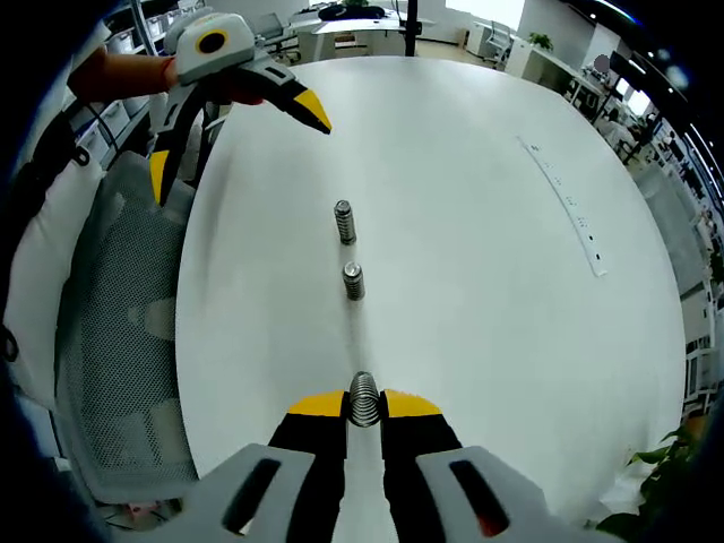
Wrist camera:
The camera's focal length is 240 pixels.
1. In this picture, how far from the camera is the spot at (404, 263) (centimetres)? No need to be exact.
About 24 centimetres.
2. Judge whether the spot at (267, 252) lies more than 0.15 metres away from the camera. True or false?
True.
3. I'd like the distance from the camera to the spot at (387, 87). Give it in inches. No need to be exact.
About 15 inches.
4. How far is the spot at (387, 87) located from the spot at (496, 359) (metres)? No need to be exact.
About 0.52 metres.
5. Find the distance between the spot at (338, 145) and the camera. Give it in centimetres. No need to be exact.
About 30 centimetres.
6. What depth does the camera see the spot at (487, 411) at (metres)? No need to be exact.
About 0.18 metres.
